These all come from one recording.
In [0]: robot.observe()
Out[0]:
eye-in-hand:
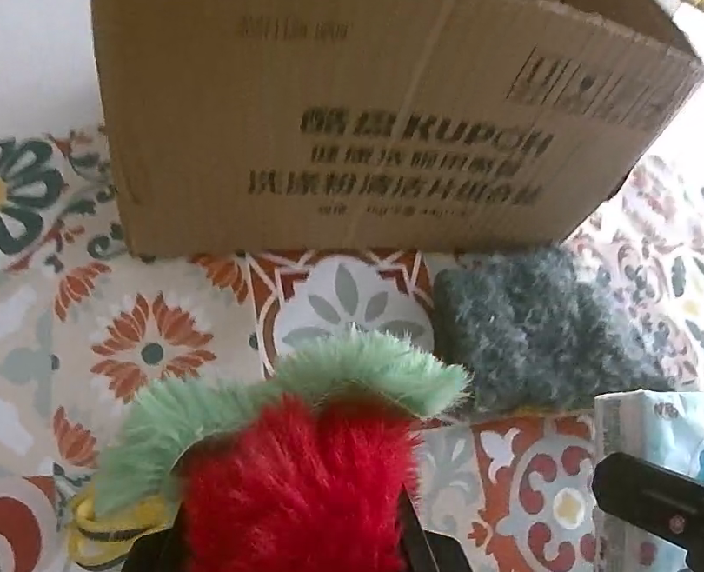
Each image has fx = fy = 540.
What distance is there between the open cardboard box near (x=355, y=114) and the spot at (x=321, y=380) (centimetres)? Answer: 10.4cm
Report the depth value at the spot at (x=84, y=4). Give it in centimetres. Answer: 33.4cm
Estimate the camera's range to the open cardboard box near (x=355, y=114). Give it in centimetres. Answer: 17.6cm
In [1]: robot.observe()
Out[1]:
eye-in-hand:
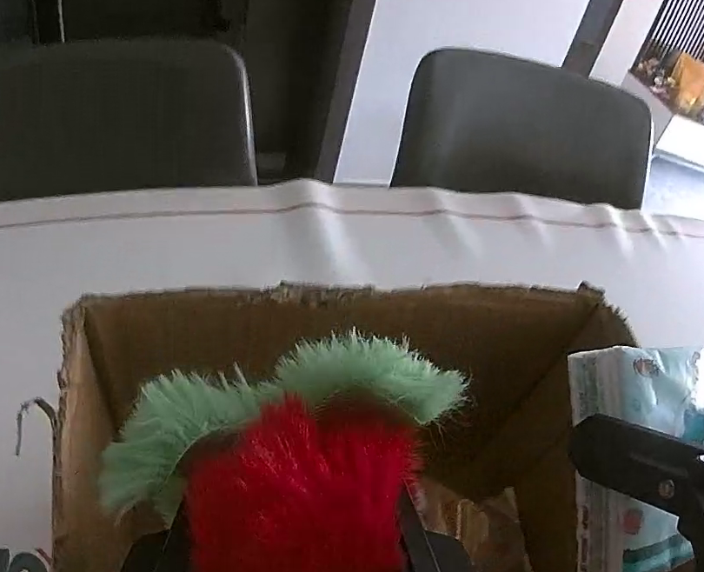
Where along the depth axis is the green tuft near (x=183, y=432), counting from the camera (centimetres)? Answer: 10.7cm
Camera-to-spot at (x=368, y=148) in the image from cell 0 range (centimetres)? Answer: 19.4cm
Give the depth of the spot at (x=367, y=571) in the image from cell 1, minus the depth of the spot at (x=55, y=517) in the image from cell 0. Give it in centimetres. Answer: -9.5cm
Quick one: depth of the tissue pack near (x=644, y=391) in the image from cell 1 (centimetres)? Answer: 13.6cm
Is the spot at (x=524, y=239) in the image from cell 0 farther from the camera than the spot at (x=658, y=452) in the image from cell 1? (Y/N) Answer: Y
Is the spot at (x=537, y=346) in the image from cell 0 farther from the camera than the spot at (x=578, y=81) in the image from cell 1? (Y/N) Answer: N
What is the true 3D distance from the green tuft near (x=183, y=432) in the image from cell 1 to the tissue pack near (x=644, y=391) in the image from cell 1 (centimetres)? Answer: 12.4cm
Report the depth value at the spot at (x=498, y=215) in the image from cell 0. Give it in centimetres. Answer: 24.9cm
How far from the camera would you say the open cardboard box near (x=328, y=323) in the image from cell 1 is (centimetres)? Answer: 20.1cm
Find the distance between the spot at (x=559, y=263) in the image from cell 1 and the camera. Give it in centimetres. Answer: 49.4cm
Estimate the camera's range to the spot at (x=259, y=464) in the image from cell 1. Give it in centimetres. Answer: 8.9cm
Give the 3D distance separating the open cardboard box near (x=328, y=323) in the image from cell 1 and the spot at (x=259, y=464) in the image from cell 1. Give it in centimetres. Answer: 11.4cm
